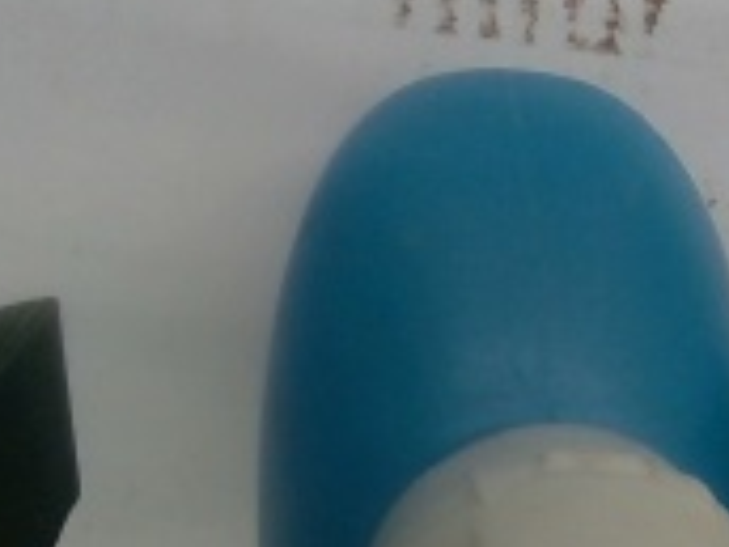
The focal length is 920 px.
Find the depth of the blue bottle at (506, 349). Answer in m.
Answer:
0.081
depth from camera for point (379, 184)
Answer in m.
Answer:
0.094
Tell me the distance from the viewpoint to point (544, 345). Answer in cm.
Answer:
8.1
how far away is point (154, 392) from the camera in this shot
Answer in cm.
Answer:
25.2
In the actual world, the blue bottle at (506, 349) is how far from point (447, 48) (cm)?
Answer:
17.8
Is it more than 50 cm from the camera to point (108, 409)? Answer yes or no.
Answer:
No.
